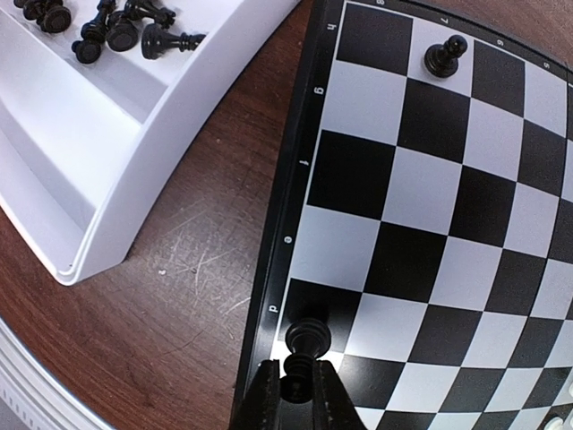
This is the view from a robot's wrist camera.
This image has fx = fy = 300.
To bring the tool in line with the white tray seen at x=96, y=134, nudge it left.
When the board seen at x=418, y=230 and the black pawn seen at x=440, y=58 are compared by distance to the fingertips, the closer is the board.
To be level with the white tray seen at x=96, y=134, the gripper must still advance 3.4 inches.
